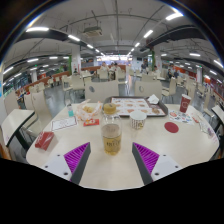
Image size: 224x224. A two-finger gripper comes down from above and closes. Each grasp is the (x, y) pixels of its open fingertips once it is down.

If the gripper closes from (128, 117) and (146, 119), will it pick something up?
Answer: Yes

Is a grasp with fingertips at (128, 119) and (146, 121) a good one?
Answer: Yes

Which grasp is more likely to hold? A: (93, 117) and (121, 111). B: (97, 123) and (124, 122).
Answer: A

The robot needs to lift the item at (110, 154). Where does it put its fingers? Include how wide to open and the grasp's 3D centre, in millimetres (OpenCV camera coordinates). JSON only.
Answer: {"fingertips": [[98, 118], [122, 117]], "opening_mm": 62, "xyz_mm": [-5, 15, 217]}

